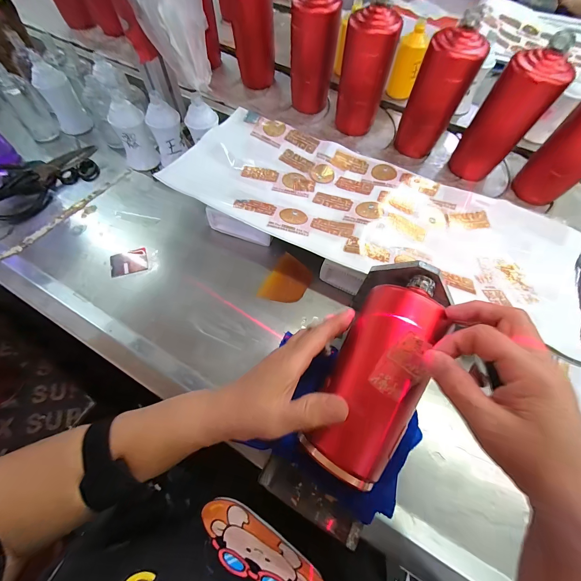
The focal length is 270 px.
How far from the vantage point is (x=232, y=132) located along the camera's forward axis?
48.0cm

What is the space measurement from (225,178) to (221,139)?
0.291 feet

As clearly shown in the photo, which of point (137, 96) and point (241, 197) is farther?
point (137, 96)

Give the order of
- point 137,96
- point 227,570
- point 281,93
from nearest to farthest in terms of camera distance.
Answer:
point 227,570 < point 137,96 < point 281,93

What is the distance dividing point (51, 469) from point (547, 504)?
34.1 cm

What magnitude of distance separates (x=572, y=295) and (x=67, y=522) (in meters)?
0.601

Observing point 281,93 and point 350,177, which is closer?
point 350,177

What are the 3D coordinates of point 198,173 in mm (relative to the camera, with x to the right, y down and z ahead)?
(-142, -181, 423)

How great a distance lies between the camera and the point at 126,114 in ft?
1.444

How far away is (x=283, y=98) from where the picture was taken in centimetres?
60.6

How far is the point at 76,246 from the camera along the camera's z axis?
17.65 inches

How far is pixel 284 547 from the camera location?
25.8 centimetres

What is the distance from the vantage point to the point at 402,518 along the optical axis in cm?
28.6

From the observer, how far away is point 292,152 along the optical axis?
1.563 ft

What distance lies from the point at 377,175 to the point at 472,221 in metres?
0.162

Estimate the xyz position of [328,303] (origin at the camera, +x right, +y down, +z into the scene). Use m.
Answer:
(0.054, 0.018, 0.394)

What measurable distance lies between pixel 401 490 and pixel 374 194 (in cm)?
38.9

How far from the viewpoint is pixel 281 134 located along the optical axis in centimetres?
48.6

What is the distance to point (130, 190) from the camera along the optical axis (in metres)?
0.486

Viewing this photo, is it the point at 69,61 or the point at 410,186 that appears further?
the point at 69,61

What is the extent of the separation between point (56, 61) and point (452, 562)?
928 mm

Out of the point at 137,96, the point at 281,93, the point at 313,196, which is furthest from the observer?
the point at 281,93

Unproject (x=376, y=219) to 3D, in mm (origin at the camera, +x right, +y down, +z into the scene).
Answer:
(127, -105, 403)
